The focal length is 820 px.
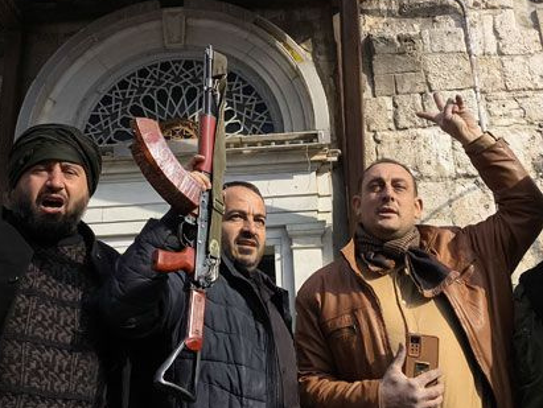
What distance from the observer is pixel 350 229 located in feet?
19.2

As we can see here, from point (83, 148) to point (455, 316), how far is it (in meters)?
1.30

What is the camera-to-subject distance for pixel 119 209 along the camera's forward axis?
6216 mm

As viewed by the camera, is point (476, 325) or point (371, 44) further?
point (371, 44)

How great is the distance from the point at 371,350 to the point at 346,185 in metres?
3.41

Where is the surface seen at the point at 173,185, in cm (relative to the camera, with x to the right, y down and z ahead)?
(-26, -5, 220)

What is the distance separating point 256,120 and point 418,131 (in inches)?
49.8

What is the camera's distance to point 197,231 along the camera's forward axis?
2296 millimetres

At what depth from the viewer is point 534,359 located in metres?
2.72

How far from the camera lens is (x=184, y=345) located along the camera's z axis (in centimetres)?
223

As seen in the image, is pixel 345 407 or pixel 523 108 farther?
pixel 523 108

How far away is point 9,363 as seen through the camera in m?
2.18

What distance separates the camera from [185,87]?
6.58 meters

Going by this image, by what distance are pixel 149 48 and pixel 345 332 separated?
4.40 m

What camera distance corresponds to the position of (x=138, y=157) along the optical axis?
2.19 metres

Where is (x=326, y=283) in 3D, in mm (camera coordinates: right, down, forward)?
(189, 269, 2893)

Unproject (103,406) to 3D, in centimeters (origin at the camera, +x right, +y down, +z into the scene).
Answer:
(-47, 56, 233)

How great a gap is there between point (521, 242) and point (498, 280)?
0.55ft

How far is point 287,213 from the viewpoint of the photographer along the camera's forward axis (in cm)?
609

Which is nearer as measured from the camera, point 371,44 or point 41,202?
point 41,202

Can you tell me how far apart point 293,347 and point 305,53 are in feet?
13.2
